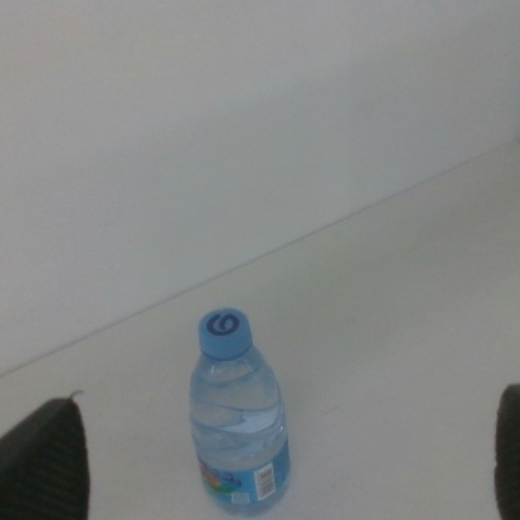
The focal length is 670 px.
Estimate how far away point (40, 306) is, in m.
0.602
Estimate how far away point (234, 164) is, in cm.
63.9
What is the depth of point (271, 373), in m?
0.440
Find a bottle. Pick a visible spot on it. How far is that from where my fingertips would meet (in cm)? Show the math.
Where the fingertips would meet: at (292, 443), depth: about 11.9 cm
Bottle: at (238, 422), depth: about 41.9 cm
Ahead = object depth - fingertip depth = 41.9 - 11.9 = 30.0 cm
Right of the fingertips: about -2.4 cm
Down from the fingertips: about 6.5 cm
Distance = sqrt(ahead^2 + right^2 + down^2) = sqrt(30.0^2 + (-2.4)^2 + 6.5^2) = 30.8 cm
